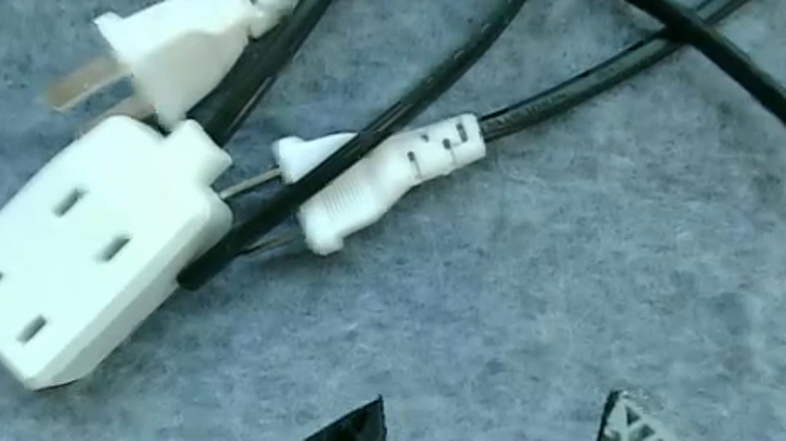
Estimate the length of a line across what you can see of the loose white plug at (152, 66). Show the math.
Actual span ≈ 4.9 cm
Edges: (50, 97), (264, 33)
Apparent span = √((264 - 50)² + (97 - 33)²) = 223 px
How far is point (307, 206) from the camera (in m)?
0.15
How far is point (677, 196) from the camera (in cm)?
16.6
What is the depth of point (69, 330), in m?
0.15
